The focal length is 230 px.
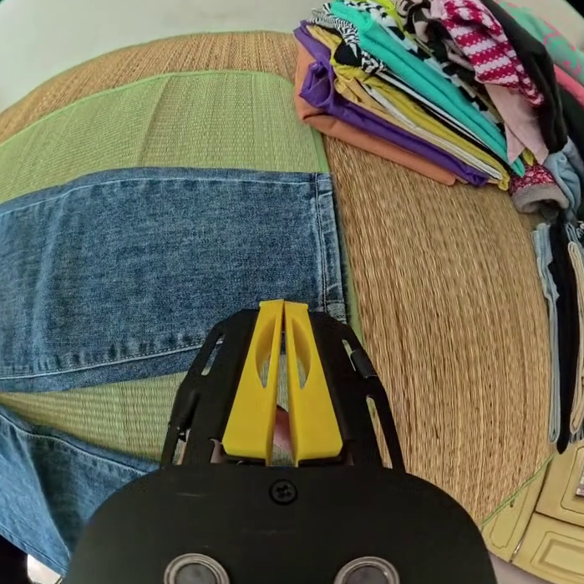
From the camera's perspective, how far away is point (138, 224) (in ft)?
0.657

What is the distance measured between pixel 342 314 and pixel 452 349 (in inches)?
5.59

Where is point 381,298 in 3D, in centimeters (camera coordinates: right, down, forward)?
(8.9, 0.6, 22.4)

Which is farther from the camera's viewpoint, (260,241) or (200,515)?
(260,241)

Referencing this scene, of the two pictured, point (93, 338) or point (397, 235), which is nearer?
point (93, 338)

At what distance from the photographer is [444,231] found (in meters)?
0.269

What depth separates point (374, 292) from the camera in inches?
8.87

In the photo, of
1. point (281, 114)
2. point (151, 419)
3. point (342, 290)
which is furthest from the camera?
point (281, 114)

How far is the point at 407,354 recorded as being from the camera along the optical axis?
21.3 centimetres

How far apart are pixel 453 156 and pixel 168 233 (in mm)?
377

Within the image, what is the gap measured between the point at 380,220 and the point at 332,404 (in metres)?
0.234

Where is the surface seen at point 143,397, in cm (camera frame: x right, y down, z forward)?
(-12.7, 8.7, 16.2)

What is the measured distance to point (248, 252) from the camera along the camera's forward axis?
0.211 meters

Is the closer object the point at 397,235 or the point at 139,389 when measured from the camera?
the point at 139,389

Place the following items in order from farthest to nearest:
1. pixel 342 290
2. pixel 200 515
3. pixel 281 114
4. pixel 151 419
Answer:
pixel 281 114
pixel 342 290
pixel 151 419
pixel 200 515

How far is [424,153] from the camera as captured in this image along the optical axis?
25.4 cm

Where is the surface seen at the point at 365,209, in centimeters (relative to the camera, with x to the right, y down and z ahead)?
(8.3, -9.4, 25.2)

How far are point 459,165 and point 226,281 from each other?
357 millimetres

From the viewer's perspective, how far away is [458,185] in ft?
1.006

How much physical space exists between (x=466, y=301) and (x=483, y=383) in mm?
105

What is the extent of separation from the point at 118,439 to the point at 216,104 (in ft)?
1.362

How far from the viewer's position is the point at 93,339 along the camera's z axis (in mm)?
164

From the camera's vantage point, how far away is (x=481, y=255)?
0.895 ft
